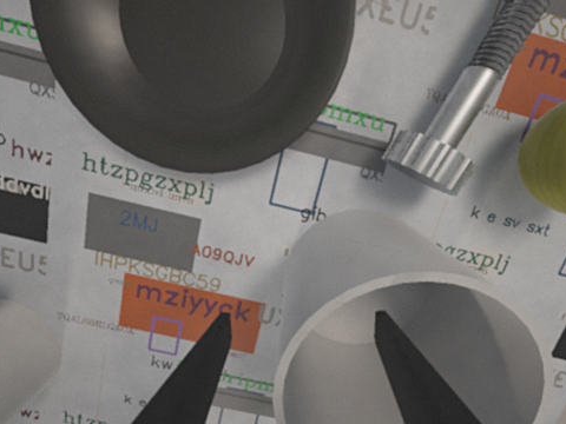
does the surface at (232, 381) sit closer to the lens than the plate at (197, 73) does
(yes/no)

No

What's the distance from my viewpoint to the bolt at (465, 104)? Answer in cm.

11.6 cm

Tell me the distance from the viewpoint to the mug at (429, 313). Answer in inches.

6.0 in

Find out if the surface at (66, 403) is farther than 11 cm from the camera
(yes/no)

Yes

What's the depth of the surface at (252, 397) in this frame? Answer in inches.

7.4 in

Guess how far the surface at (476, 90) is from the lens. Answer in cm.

11.4 cm

